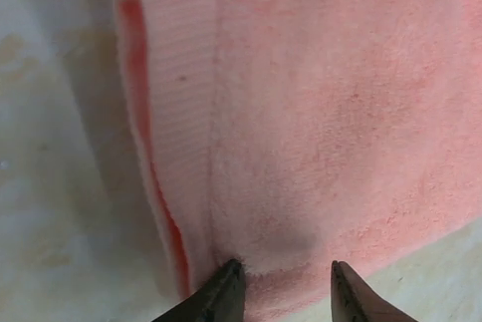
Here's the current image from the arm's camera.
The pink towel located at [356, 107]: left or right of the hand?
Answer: From what I can see, right.
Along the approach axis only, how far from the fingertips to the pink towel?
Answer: I'd say 42mm.
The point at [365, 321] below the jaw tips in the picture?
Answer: Yes.
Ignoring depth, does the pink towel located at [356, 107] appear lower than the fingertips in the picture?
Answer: No.
